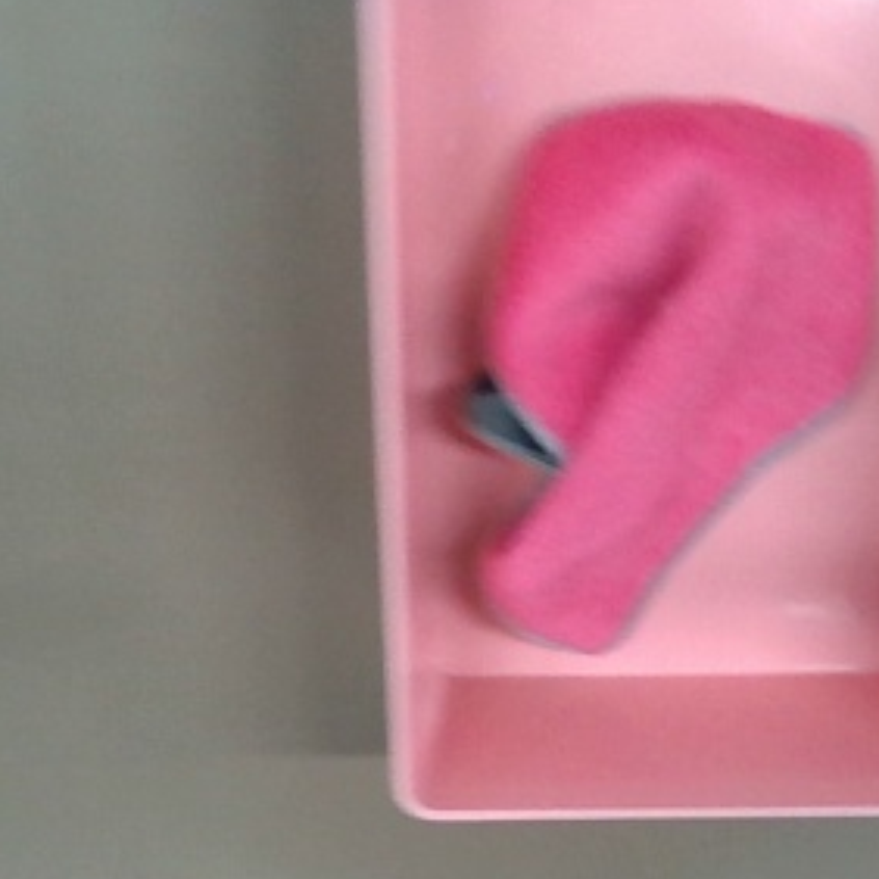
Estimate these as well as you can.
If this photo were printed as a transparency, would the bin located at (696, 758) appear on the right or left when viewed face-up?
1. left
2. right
2.
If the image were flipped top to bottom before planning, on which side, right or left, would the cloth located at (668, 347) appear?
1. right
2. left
1.
